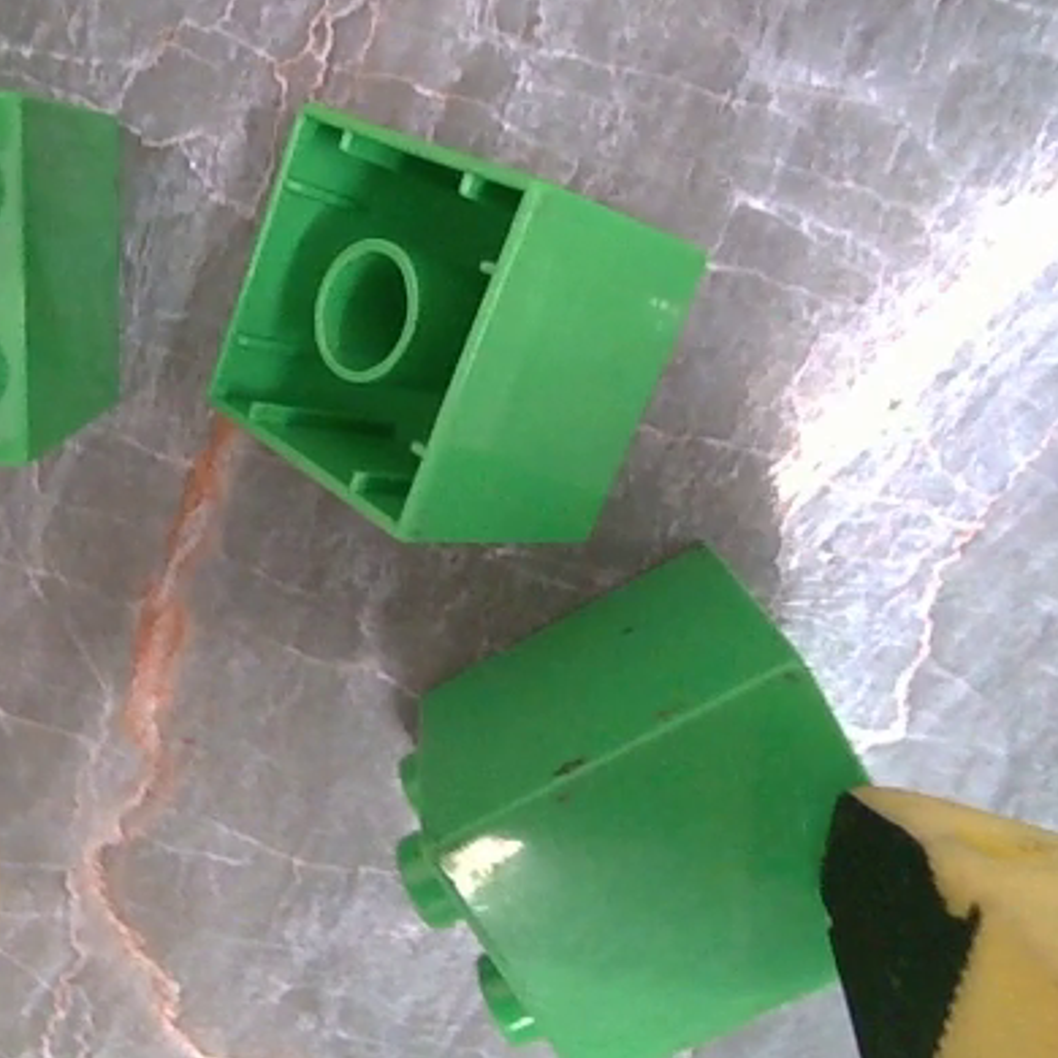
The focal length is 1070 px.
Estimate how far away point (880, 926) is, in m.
0.083
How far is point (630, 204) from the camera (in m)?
0.113
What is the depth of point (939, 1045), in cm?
7.3
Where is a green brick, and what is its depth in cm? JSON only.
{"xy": [503, 326], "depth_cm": 8.7}
